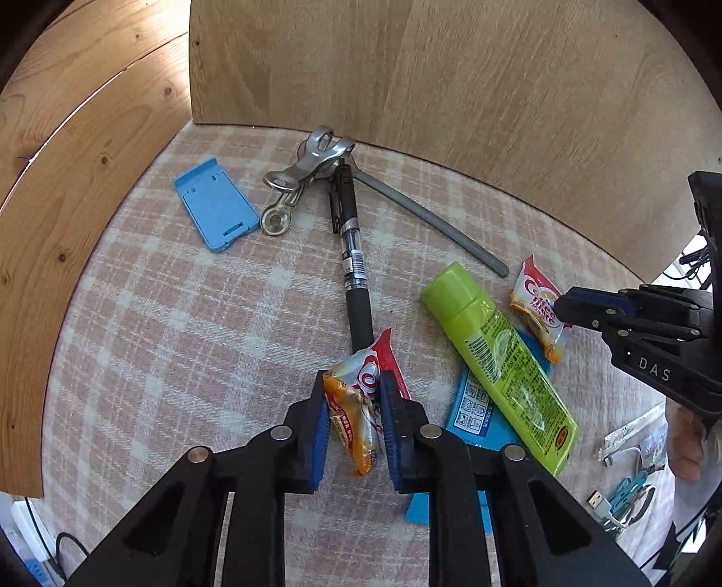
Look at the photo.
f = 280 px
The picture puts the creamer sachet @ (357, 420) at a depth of 103 mm.
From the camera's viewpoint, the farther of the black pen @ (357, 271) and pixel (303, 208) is pixel (303, 208).
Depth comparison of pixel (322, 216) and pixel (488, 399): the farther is pixel (322, 216).
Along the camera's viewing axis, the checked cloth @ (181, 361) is 119 mm out.
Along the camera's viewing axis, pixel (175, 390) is 113 mm out.
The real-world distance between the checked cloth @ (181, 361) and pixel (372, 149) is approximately 191 mm.
